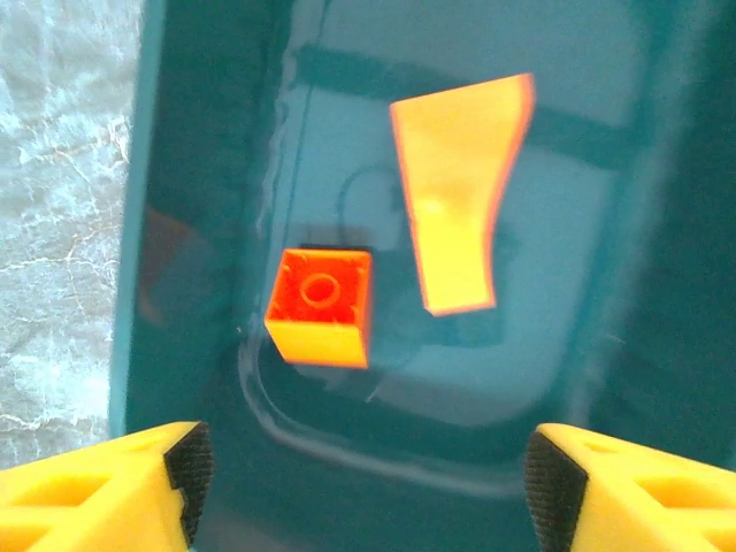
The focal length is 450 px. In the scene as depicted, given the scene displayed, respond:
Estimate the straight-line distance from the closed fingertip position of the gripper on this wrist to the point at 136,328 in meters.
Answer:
0.072

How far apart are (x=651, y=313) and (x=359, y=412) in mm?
112

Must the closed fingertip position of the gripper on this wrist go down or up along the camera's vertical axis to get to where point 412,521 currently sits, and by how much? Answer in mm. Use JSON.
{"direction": "down", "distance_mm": 53}

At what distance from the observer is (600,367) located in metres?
0.164

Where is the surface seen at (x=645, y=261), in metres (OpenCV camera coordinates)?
(0.098, -0.005, 0.155)

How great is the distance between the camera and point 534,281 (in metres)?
0.166

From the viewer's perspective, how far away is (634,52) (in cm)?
14.9

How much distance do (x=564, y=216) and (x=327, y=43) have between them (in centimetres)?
10.5

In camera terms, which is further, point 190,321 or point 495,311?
point 495,311

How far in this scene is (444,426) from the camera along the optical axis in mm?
179

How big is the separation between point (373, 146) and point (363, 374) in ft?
0.288

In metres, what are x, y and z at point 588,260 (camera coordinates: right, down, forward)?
(0.081, -0.006, 0.162)

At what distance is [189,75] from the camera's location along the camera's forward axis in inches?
4.74

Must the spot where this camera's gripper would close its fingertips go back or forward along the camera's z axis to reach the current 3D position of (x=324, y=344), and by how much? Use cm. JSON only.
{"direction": "forward", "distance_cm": 6.1}

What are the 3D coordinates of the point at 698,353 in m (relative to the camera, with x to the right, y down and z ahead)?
(0.095, 0.022, 0.127)

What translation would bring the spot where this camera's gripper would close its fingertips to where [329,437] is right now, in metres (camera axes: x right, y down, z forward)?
(-0.015, 0.031, 0.092)

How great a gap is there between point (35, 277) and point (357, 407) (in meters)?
0.151

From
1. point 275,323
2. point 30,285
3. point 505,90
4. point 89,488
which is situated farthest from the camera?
point 30,285

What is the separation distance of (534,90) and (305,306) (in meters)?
0.108

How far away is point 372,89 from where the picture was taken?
0.162 meters

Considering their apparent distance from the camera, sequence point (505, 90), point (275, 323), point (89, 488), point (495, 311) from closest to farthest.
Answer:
point (89, 488) → point (505, 90) → point (275, 323) → point (495, 311)

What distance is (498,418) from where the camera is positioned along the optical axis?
175 mm

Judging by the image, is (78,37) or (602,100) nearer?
(602,100)

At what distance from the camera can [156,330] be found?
0.132 meters

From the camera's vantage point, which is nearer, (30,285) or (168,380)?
(168,380)

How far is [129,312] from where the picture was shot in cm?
11.9

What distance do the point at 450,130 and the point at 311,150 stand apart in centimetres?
6.0
